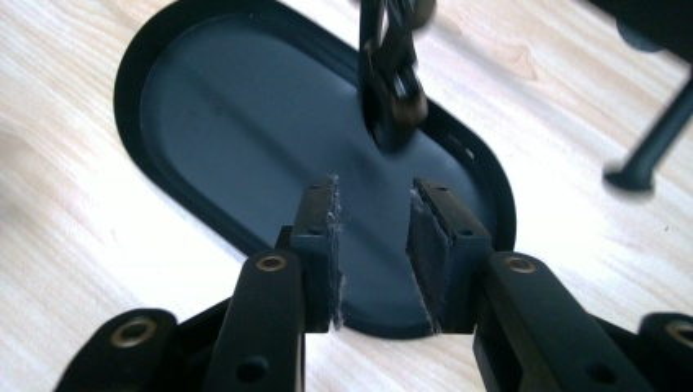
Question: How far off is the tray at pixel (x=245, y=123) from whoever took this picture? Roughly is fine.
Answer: Close to 0.27 metres.

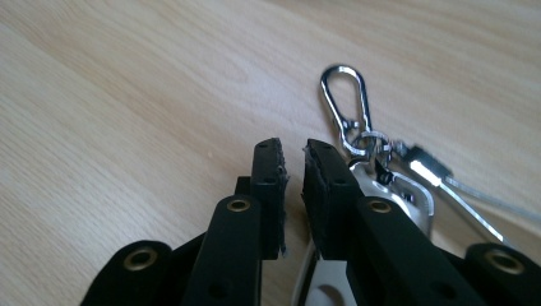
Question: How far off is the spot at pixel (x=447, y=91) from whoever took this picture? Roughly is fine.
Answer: Close to 0.13 metres.

